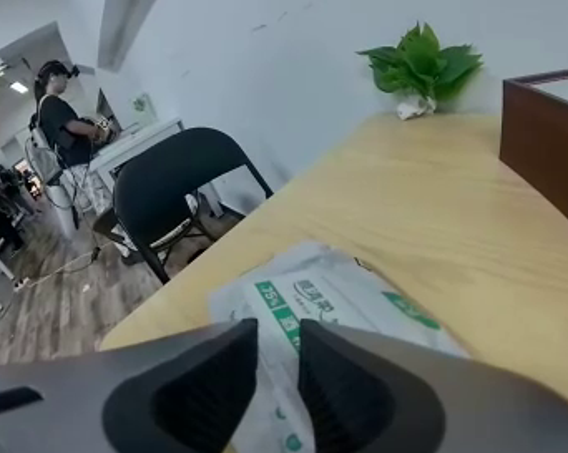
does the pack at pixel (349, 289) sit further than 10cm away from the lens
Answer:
Yep
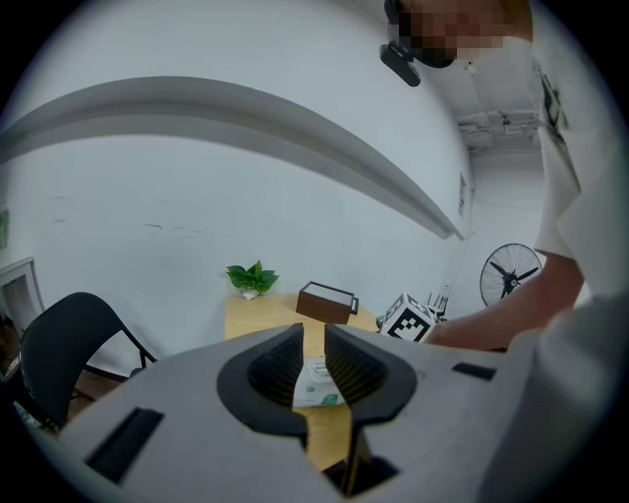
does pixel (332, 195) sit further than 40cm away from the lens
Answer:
Yep
